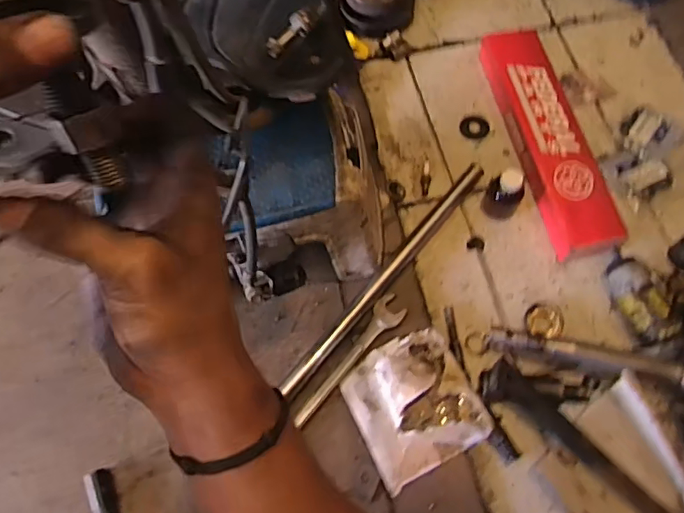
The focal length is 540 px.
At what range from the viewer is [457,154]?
87.0cm

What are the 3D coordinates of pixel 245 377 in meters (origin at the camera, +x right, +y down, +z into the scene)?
(-0.044, 0.056, 0.263)

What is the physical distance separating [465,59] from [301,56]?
1.663 ft

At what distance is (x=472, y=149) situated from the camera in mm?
874

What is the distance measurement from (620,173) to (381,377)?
0.52 meters

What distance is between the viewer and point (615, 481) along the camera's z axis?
25.80 inches

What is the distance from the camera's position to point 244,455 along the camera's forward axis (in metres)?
0.28

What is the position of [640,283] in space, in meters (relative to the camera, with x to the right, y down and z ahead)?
(0.411, 0.037, 0.717)

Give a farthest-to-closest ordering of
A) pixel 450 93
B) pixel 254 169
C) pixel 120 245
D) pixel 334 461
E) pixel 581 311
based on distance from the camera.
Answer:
pixel 450 93 > pixel 581 311 > pixel 334 461 > pixel 254 169 > pixel 120 245

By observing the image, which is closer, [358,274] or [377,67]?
[358,274]

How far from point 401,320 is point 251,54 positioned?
0.40 metres

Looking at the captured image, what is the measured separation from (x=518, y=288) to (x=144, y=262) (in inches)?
25.89

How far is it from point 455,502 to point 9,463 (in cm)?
55.4

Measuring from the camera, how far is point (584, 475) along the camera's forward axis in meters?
0.67

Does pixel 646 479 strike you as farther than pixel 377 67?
No

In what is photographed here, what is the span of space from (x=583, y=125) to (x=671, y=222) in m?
0.22

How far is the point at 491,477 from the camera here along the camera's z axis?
68.8 centimetres

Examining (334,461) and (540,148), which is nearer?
(334,461)

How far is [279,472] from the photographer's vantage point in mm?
288

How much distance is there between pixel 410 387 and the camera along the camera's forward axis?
680 mm

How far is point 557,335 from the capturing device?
734mm

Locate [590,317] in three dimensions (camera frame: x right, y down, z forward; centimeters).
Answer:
(36.1, 8.8, 76.6)

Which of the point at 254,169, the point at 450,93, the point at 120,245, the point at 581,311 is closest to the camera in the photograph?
the point at 120,245
